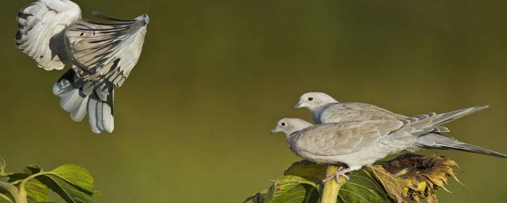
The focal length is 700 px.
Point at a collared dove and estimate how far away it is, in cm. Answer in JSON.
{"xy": [372, 113], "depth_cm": 97.1}
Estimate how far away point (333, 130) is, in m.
0.856
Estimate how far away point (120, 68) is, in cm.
108.5
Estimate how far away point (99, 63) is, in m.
1.068
